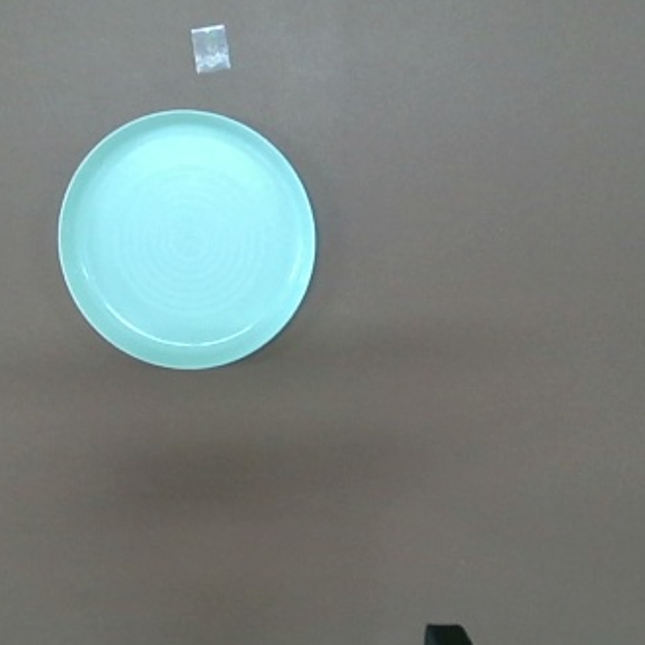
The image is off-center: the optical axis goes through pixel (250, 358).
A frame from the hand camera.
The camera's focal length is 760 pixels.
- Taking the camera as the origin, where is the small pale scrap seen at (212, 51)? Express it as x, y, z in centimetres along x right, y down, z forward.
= (-2.7, -21.4, 52.7)
